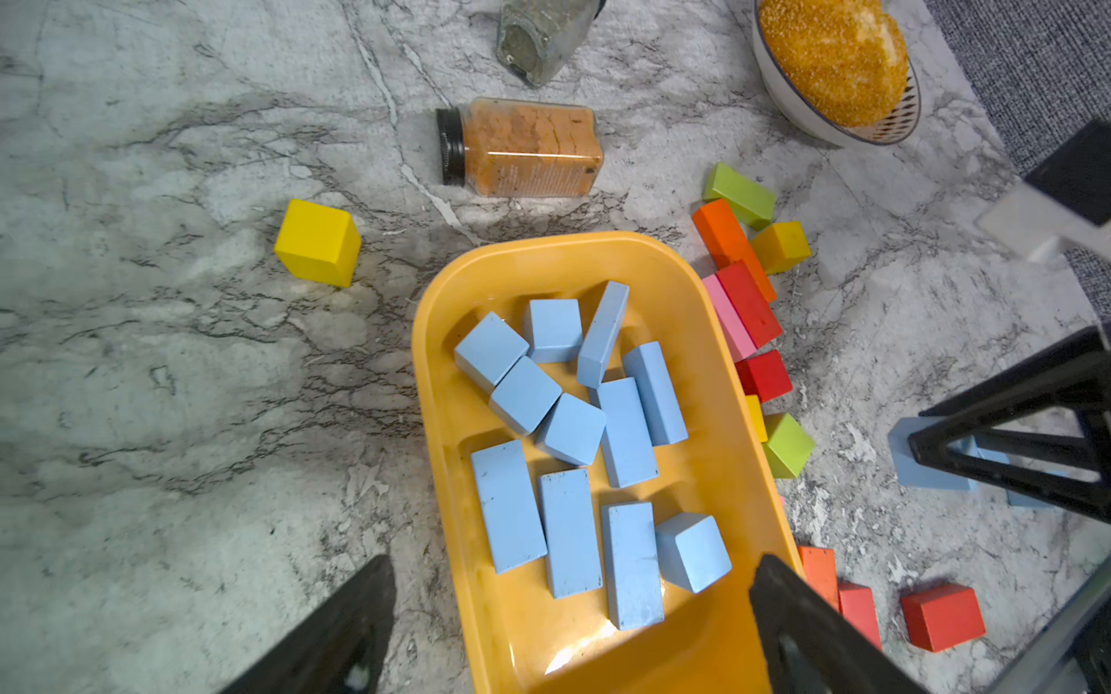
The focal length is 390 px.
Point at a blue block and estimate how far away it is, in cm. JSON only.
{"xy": [565, 487], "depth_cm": 21.8}
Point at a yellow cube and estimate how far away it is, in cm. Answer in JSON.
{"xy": [318, 244], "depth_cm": 20.1}
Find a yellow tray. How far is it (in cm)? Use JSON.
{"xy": [541, 644], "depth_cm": 20.9}
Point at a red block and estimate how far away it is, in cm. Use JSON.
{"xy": [943, 615], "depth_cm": 27.5}
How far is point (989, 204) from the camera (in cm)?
46.1
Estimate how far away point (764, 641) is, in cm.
8.8
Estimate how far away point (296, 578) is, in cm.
18.8
